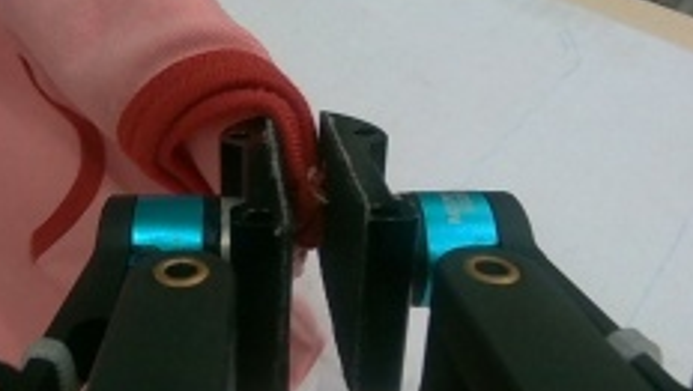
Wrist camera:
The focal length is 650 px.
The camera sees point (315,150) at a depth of 4.7 inches.
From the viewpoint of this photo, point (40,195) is 8.7 inches away.
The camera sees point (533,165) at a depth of 10.9 inches.
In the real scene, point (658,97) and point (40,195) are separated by 10.8 inches, point to point.
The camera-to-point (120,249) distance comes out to 3.2 inches.
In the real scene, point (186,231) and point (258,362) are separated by 0.8 inches, point to point.
